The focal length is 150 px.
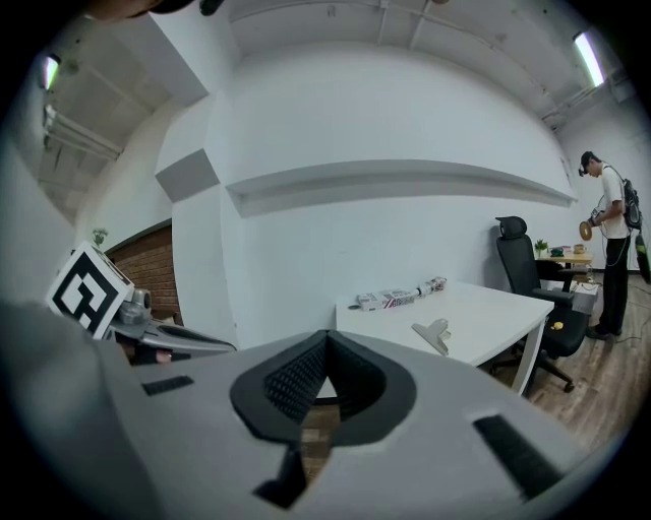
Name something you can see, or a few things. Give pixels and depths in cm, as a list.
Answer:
- clip [434, 332]: 39.0 cm

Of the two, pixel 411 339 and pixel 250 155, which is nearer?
pixel 411 339

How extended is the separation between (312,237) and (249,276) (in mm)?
455

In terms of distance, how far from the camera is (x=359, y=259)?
85.7 cm

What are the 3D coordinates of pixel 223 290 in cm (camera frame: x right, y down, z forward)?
(-51.6, 17.3, 67.8)

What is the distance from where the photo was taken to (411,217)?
0.849 m

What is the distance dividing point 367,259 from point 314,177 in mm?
562

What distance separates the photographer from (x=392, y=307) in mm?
674

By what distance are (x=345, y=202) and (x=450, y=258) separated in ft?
2.512

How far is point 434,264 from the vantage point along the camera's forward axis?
0.841 meters

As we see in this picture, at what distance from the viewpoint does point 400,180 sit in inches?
33.56

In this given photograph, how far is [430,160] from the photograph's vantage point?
68.9 centimetres

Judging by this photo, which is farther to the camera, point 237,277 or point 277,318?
point 277,318

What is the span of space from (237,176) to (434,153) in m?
1.124

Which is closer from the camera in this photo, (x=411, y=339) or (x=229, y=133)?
(x=411, y=339)

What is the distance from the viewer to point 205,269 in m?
0.684

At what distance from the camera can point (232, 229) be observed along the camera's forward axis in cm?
78.1

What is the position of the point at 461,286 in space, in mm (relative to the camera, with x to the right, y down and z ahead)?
(787, 177, 716)
